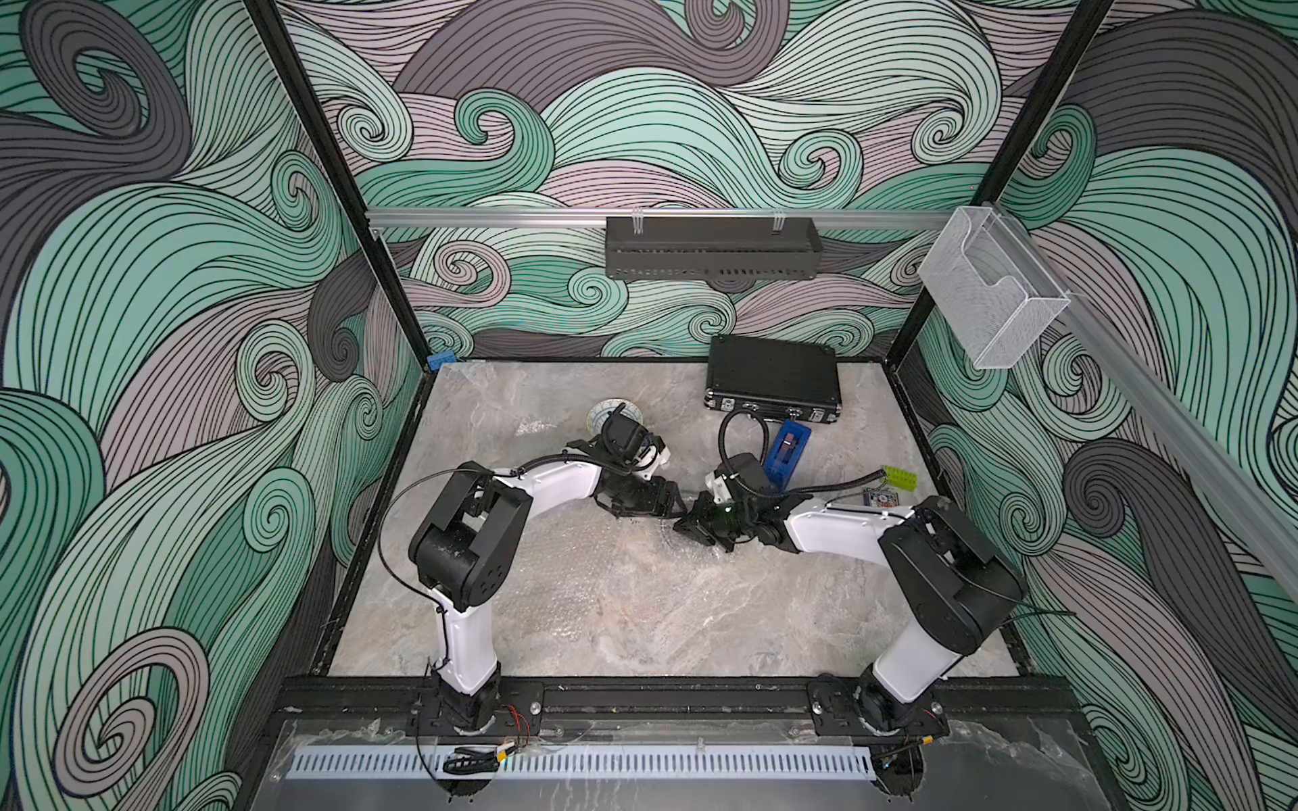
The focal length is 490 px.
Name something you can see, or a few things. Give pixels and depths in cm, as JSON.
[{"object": "black hard case", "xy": [739, 370], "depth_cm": 116.2}, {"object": "black base rail", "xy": [1050, 696], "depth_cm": 76.8}, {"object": "blue corner clip", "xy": [435, 362], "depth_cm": 124.4}, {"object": "white slotted cable duct", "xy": [303, 762], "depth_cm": 70.8}]
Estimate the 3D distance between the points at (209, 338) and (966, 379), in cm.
130.0
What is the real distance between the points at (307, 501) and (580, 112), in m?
0.821
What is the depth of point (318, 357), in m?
0.871
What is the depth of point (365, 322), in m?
1.024
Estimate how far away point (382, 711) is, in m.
0.760
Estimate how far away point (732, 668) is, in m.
0.790
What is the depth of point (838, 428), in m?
1.102
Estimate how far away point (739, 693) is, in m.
0.772
